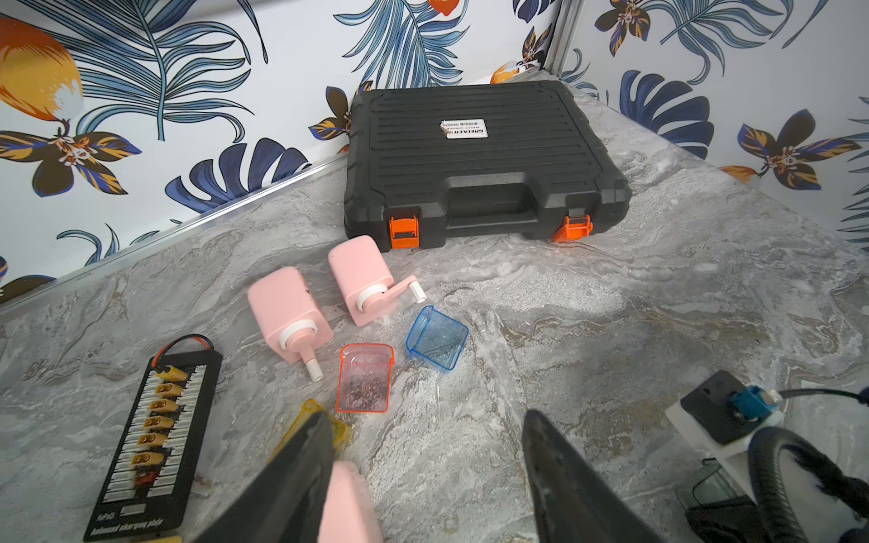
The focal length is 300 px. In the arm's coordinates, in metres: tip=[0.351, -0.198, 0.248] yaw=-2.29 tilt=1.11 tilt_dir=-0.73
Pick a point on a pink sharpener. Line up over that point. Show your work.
Pink sharpener: pixel (350, 503)
Where the gripper would land: (428, 476)
Gap right in the picture ≈ -0.054 m
Gap up in the picture ≈ -0.018 m
Picture right, in the arm's axes = (cos(yaw), sin(yaw)) = (cos(-2.29), sin(-2.29)) = (-0.659, -0.752)
Picture up, in the arm's axes = (-sin(yaw), cos(yaw)) = (0.752, -0.659)
Move = gap right × picture right + gap up × picture up = -0.054 × (-0.659, -0.752) + (-0.018) × (0.752, -0.659) = (0.022, 0.052) m
Goal = tip + move = (0.351, -0.198) + (0.022, 0.052) = (0.373, -0.146) m
Distance to move = √(0.022² + 0.052²) = 0.056 m
Lined up to begin with (within 0.02 m)? 0.056 ≥ 0.02, so no
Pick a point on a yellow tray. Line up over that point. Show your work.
Yellow tray: pixel (341, 435)
Where the gripper would land: (428, 476)
Gap right in the picture ≈ -0.086 m
Gap up in the picture ≈ 0.031 m
Picture right, in the arm's axes = (cos(yaw), sin(yaw)) = (cos(-2.29), sin(-2.29)) = (-0.659, -0.752)
Picture up, in the arm's axes = (-sin(yaw), cos(yaw)) = (0.752, -0.659)
Move = gap right × picture right + gap up × picture up = -0.086 × (-0.659, -0.752) + 0.031 × (0.752, -0.659) = (0.080, 0.044) m
Goal = tip + move = (0.351, -0.198) + (0.080, 0.044) = (0.431, -0.154) m
Distance to move = √(0.080² + 0.044²) = 0.091 m
Lined up to begin with (within 0.02 m)? 0.091 ≥ 0.02, so no
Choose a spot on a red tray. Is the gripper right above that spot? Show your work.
Red tray: pixel (365, 379)
Where the gripper would land: (428, 476)
Gap right in the picture ≈ -0.068 m
Gap up in the picture ≈ 0.082 m
Picture right, in the arm's axes = (cos(yaw), sin(yaw)) = (cos(-2.29), sin(-2.29)) = (-0.659, -0.752)
Picture up, in the arm's axes = (-sin(yaw), cos(yaw)) = (0.752, -0.659)
Move = gap right × picture right + gap up × picture up = -0.068 × (-0.659, -0.752) + 0.082 × (0.752, -0.659) = (0.106, -0.003) m
Goal = tip + move = (0.351, -0.198) + (0.106, -0.003) = (0.457, -0.201) m
Distance to move = √(0.106² + (-0.003)²) = 0.106 m
Lined up (within 0.02 m)? 0.106 ≥ 0.02, so no
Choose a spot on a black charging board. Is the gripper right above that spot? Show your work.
Black charging board: pixel (151, 446)
Where the gripper would land: (428, 476)
Gap right in the picture ≈ -0.256 m
Gap up in the picture ≈ 0.022 m
Picture right, in the arm's axes = (cos(yaw), sin(yaw)) = (cos(-2.29), sin(-2.29)) = (-0.659, -0.752)
Picture up, in the arm's axes = (-sin(yaw), cos(yaw)) = (0.752, -0.659)
Move = gap right × picture right + gap up × picture up = -0.256 × (-0.659, -0.752) + 0.022 × (0.752, -0.659) = (0.185, 0.178) m
Goal = tip + move = (0.351, -0.198) + (0.185, 0.178) = (0.536, -0.020) m
Distance to move = √(0.185² + 0.178²) = 0.257 m
Lined up (within 0.02 m)? 0.257 ≥ 0.02, so no
